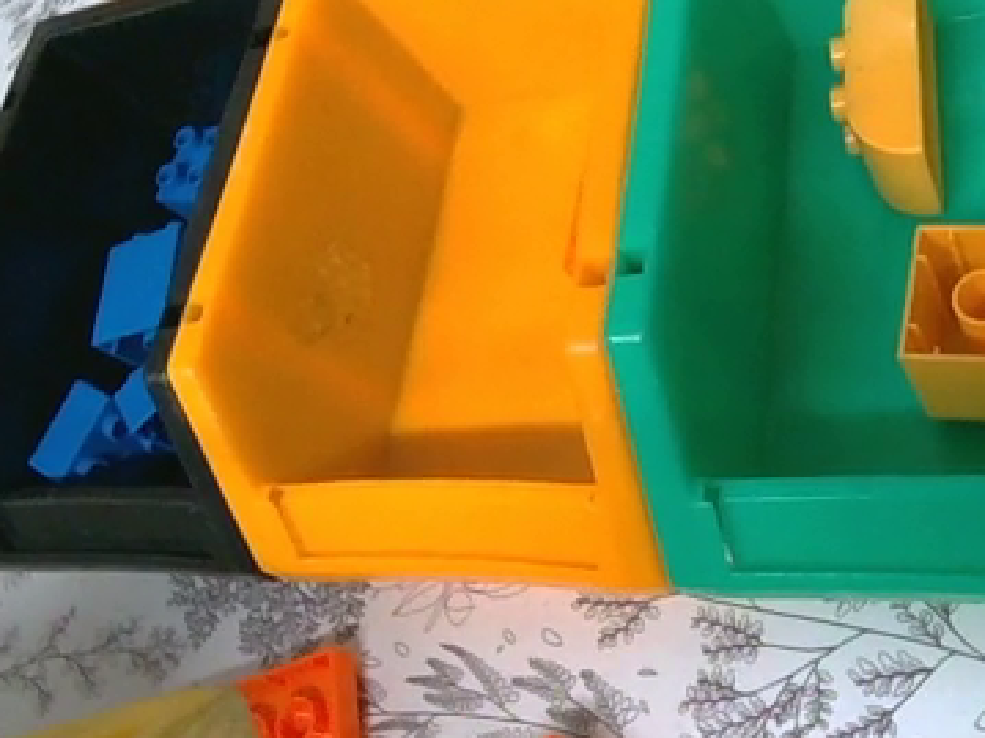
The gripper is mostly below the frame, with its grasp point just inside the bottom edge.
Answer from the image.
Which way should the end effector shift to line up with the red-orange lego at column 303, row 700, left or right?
Left
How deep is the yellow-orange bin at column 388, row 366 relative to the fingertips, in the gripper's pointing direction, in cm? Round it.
22 cm
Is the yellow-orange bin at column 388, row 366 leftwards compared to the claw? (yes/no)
Yes
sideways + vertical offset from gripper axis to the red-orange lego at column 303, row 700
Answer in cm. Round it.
Left: 9 cm, down: 15 cm
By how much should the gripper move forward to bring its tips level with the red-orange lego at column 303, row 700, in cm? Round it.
15 cm
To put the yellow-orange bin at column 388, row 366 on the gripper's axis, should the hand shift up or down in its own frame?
Down
